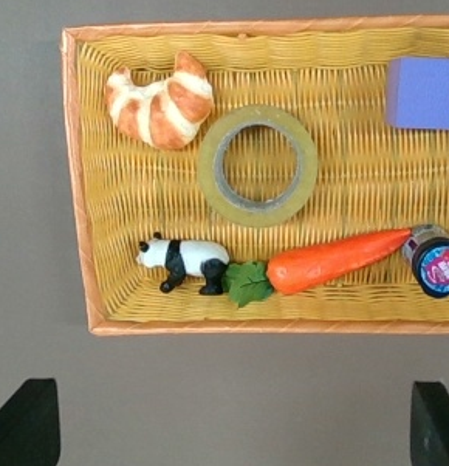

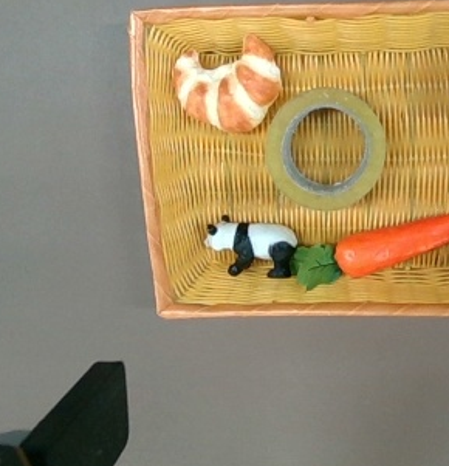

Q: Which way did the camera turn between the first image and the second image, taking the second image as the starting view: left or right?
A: right
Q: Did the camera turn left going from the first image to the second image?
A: yes
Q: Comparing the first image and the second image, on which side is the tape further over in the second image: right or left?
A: right
